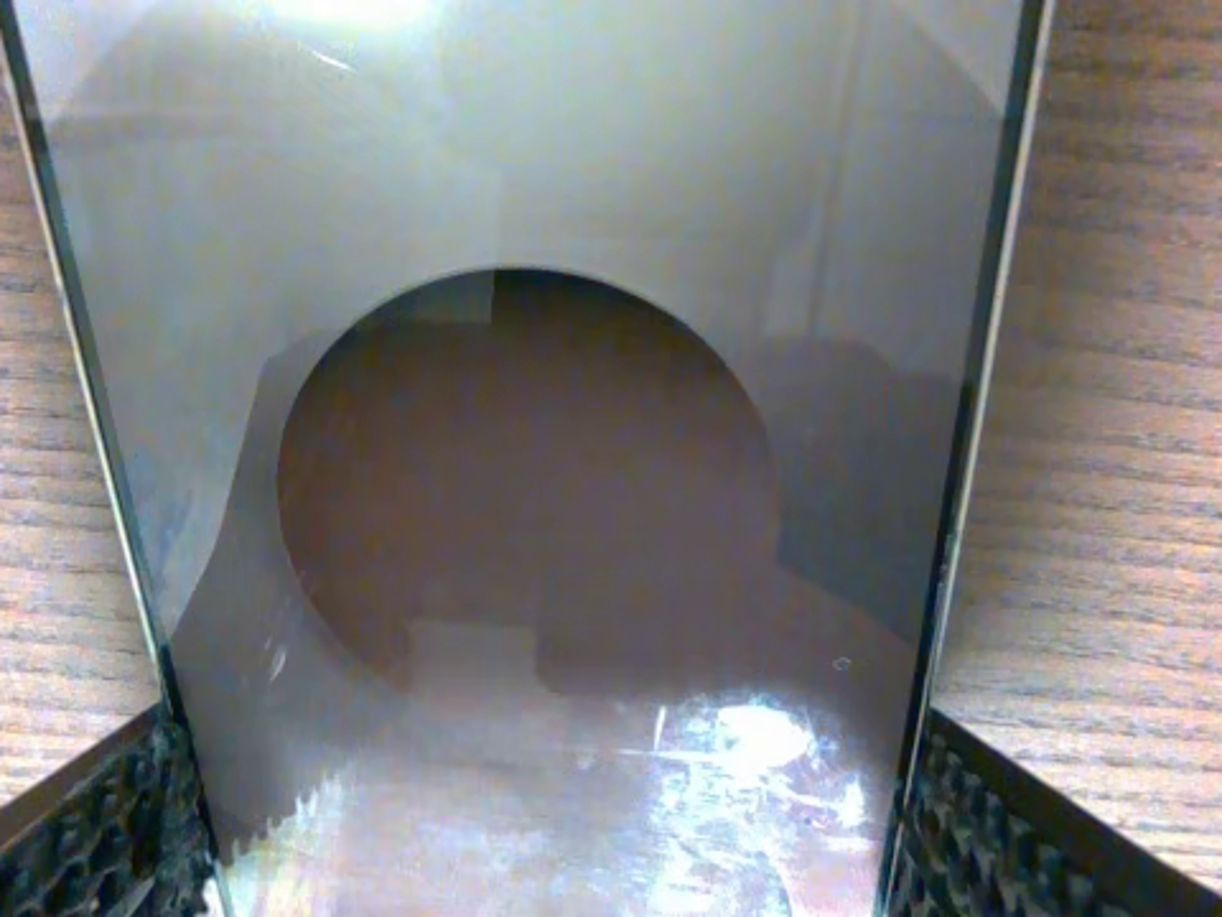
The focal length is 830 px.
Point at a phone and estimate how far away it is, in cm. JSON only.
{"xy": [530, 266], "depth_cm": 6.8}
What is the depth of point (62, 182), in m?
0.065
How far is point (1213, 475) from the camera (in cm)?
8.2
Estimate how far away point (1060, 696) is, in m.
0.092
